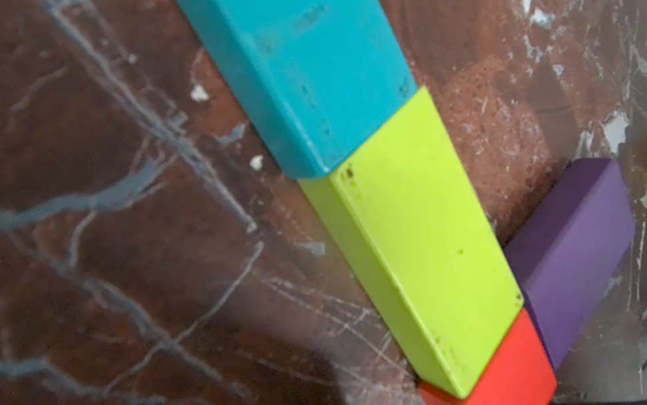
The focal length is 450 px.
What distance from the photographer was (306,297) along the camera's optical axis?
3.74 inches

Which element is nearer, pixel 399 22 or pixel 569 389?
pixel 399 22

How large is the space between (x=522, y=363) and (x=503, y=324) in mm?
13

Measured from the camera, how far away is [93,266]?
74 mm

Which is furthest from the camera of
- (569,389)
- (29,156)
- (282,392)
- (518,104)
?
(569,389)

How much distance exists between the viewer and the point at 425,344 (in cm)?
9.6

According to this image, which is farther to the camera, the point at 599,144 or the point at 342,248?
the point at 599,144

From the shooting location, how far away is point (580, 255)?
127 millimetres

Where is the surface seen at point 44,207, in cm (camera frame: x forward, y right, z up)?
(7.0, -4.0, -0.1)

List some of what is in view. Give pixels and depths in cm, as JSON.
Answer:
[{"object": "lime bar", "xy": [416, 238], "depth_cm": 9.1}]

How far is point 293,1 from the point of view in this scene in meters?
0.07

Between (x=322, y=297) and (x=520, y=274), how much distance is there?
56 millimetres

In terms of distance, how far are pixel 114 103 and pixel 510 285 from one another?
0.09m

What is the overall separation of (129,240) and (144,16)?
1.35 inches

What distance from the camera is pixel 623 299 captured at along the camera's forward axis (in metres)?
0.17

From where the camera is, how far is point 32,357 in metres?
0.07

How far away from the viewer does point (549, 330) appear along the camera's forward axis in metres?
0.12

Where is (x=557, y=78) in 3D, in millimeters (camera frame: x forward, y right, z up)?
(143, 79, 39)
